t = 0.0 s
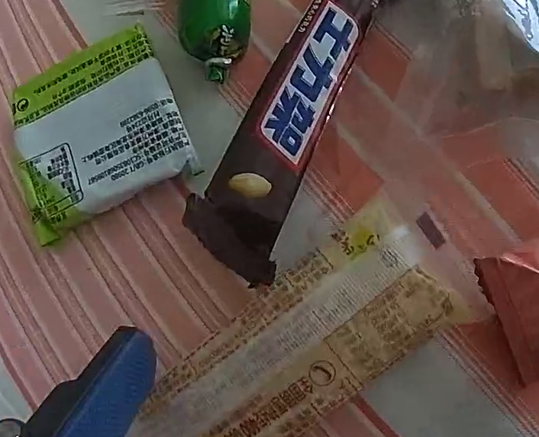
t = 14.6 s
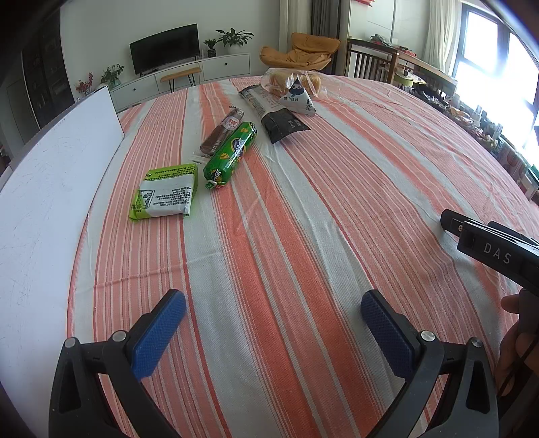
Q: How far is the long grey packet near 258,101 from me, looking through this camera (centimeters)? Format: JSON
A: {"value_cm": 25.8}
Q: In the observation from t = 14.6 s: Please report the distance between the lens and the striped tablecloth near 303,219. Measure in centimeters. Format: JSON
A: {"value_cm": 14.8}
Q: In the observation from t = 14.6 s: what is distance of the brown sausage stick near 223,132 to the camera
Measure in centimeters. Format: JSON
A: {"value_cm": 20.2}
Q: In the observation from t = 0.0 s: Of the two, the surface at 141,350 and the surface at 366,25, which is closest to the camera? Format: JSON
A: {"value": "surface at 141,350"}
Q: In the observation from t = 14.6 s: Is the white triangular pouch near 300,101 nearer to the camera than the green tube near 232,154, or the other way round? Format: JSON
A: {"value": "green tube"}
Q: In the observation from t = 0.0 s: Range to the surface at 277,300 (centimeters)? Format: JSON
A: {"value_cm": 12.2}
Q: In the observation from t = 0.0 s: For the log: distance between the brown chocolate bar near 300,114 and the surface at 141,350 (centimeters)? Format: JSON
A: {"value_cm": 7.6}
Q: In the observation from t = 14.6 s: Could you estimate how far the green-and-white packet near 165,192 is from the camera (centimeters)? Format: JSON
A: {"value_cm": 15.0}
